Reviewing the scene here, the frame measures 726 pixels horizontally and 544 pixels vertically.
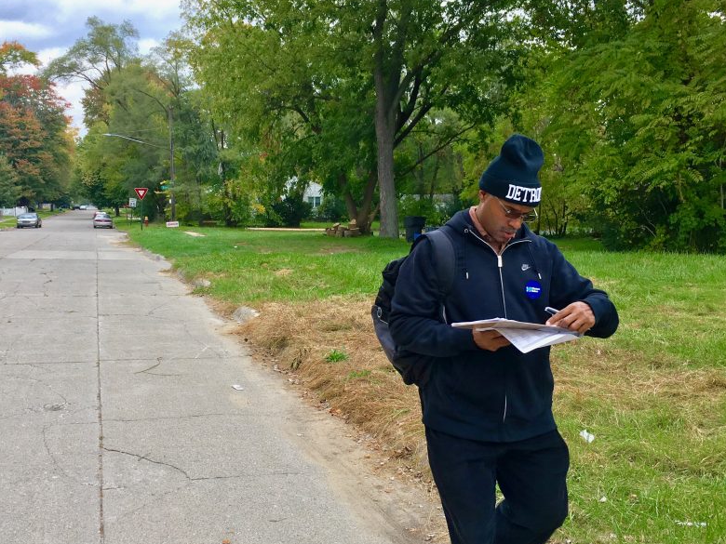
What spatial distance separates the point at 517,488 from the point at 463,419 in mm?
387

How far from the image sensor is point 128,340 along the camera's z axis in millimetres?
8931

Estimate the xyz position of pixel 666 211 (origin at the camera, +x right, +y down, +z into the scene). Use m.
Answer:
(9.70, -1.93, 22.68)

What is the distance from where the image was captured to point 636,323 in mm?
8192

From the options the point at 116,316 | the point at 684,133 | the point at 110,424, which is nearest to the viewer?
the point at 110,424

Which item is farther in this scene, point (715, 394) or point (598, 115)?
point (598, 115)

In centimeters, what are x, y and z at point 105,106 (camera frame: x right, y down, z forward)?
(-2666, -1715, 7033)

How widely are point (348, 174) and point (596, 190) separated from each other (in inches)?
457

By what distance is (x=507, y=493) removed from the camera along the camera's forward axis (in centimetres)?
275

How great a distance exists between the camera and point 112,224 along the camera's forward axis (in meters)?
52.8

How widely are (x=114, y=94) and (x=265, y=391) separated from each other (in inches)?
2286

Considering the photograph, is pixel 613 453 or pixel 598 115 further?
pixel 598 115

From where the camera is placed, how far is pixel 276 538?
3749 mm

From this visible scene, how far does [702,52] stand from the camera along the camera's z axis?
63.9ft

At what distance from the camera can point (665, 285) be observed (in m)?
10.6

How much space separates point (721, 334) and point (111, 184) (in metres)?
64.4

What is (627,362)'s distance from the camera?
21.9 ft

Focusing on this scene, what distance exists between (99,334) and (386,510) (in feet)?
20.6

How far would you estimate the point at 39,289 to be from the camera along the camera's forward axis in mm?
13327

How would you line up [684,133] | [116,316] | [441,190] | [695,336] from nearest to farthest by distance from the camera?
[695,336] → [116,316] → [684,133] → [441,190]

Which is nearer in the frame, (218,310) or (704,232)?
(218,310)

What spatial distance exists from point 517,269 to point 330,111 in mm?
27904

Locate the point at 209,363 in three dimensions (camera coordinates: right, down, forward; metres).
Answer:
(-1.79, 1.07, 7.98)
